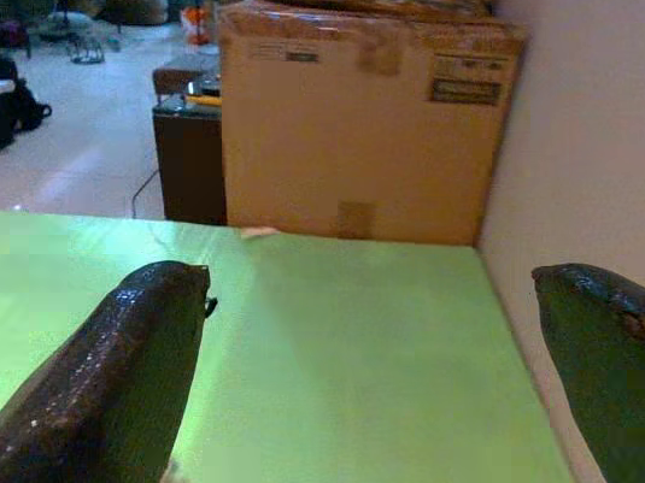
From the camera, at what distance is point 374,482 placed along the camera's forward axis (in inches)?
13.11

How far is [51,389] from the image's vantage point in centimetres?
6.6

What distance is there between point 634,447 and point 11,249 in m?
0.62

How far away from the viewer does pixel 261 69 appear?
52.7cm

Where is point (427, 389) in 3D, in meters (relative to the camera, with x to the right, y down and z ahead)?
(0.087, 0.122, 0.406)

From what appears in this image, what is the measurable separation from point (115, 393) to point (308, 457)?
1.027ft

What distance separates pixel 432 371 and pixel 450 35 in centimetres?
33.6

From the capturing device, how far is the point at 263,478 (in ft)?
1.09

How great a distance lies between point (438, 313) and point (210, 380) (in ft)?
0.76

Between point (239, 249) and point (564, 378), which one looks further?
point (239, 249)

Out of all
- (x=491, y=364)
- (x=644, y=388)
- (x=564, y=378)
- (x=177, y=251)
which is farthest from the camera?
(x=177, y=251)

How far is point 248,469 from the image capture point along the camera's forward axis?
13.25 inches

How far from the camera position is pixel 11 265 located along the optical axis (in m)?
0.53

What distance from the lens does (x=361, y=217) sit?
60.6 cm

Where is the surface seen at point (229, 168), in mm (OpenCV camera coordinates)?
(-112, -89, 596)

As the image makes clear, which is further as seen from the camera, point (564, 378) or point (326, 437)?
point (326, 437)

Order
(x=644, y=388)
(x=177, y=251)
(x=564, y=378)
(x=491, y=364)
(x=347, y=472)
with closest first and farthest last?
(x=644, y=388) < (x=564, y=378) < (x=347, y=472) < (x=491, y=364) < (x=177, y=251)

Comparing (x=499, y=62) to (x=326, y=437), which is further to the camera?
(x=499, y=62)

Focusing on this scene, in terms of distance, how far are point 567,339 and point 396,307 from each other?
16.33 inches

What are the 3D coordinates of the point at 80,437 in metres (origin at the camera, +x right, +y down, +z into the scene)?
(-0.029, 0.024, 0.060)

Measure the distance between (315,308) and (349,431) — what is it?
14.7 cm

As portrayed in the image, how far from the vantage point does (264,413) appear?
1.240 feet

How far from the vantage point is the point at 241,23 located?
1.667ft
